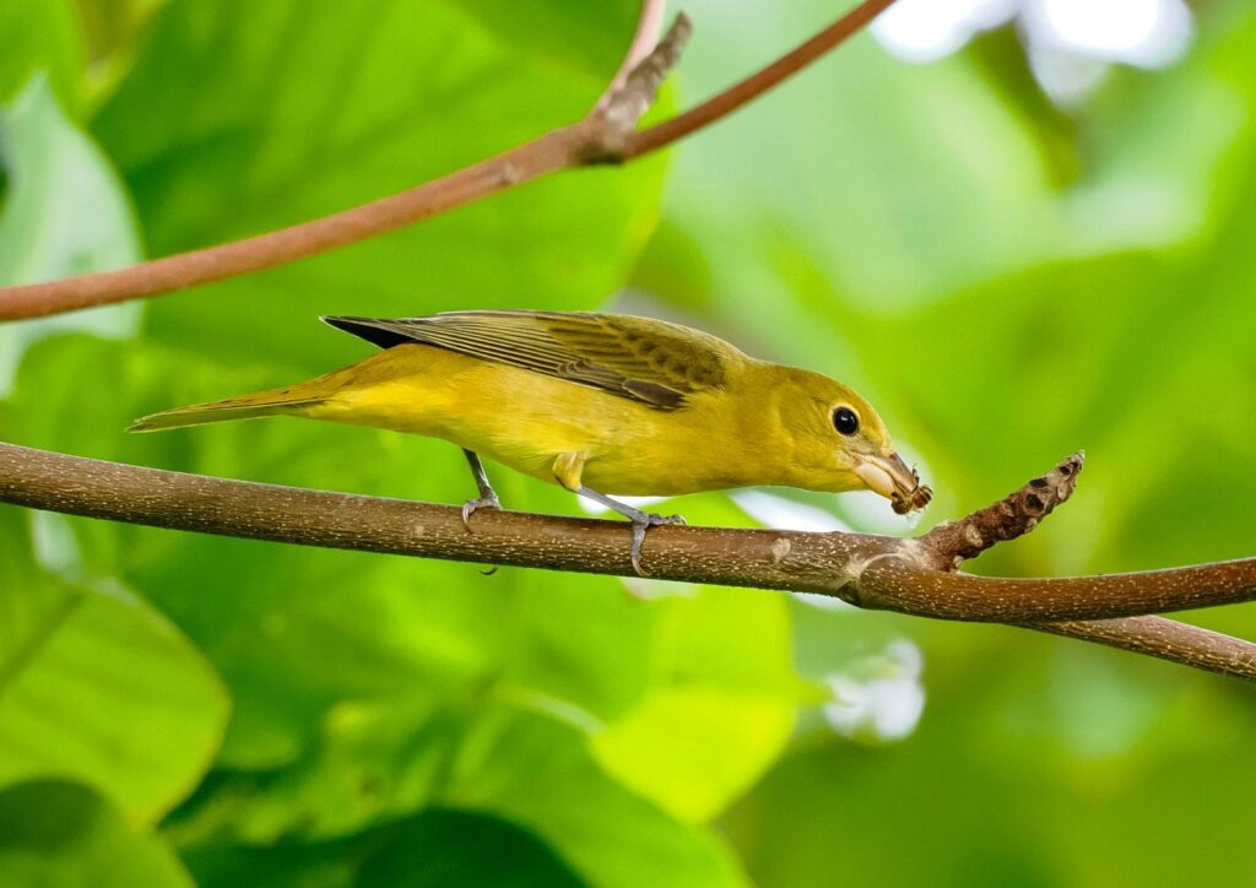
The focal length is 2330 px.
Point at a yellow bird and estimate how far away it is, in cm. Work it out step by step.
Position in the image: (595, 406)
Edges: (144, 418), (916, 475)
Apparent span = sqrt((916 - 144)**2 + (475 - 418)**2) = 774 px
True span ~ 17.0 cm
Distance = focal length * true span / apparent span = 2330 * 17.0 / 774 = 51.2 cm
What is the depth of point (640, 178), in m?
0.496
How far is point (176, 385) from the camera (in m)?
0.433
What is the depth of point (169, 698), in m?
0.409
